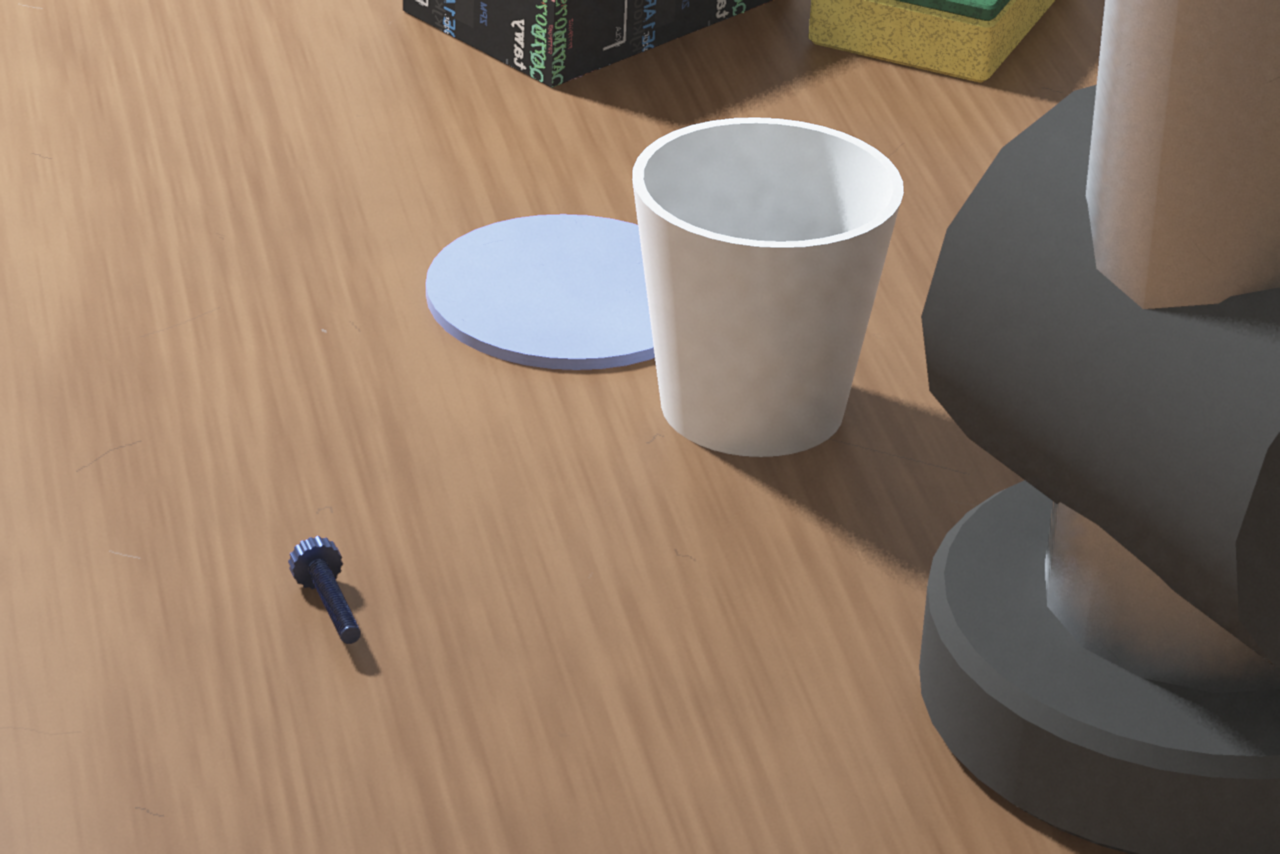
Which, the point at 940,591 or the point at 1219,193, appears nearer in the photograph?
the point at 1219,193

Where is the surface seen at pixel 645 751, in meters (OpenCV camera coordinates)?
(0.001, 0.084, 0.918)

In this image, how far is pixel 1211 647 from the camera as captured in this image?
884 mm

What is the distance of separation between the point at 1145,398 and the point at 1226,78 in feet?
0.270

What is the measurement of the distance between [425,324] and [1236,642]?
0.314 m

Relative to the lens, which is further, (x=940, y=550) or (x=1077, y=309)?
(x=940, y=550)

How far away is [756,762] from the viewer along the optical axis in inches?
36.08

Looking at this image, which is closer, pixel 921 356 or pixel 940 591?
pixel 940 591

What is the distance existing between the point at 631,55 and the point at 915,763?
41.0cm

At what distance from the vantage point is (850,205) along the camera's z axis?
104.9 cm

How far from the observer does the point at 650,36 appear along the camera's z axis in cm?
126.1

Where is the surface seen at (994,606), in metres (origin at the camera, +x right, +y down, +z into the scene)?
(0.092, 0.046, 0.919)

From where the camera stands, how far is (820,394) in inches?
40.63

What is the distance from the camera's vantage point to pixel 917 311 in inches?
43.92

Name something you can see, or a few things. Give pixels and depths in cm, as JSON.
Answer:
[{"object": "coaster", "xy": [546, 292], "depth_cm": 110.8}]

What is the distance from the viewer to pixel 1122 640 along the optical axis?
895 mm

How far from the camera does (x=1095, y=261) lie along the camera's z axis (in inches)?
33.86

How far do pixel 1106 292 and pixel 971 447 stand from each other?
0.199 m
